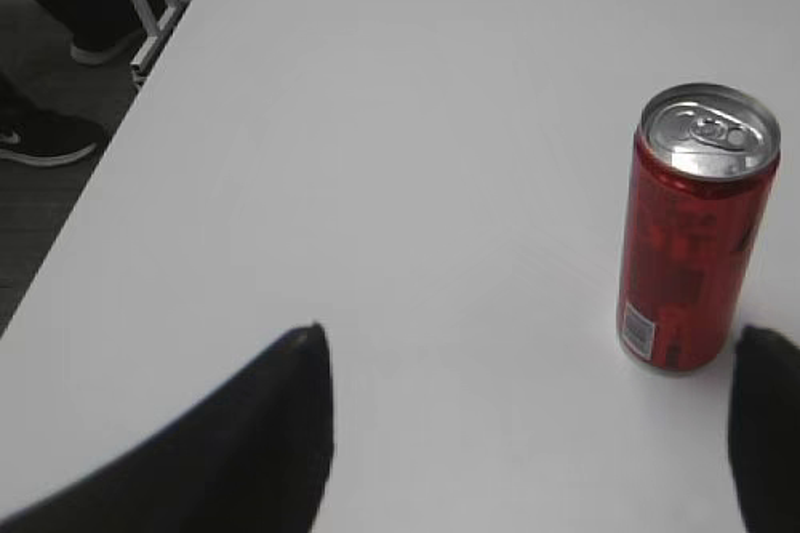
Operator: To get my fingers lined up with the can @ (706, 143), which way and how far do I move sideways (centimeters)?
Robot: Right 6.7 centimetres
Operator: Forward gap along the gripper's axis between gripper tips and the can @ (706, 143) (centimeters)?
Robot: Roughly 17.8 centimetres
